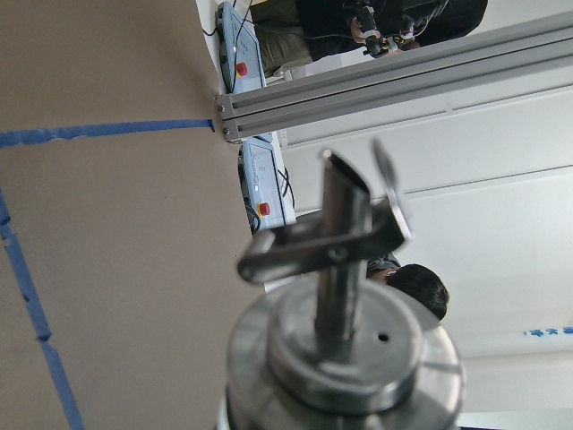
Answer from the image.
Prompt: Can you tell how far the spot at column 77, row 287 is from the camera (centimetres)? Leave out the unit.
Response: 29.6

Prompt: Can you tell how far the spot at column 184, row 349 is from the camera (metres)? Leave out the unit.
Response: 0.418

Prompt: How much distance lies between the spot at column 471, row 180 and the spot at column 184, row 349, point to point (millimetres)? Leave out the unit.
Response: 2278

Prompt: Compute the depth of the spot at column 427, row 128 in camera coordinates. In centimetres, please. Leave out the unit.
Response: 233.2

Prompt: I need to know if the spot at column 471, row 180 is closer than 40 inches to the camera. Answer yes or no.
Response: no

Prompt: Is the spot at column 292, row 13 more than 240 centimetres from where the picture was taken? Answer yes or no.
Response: no

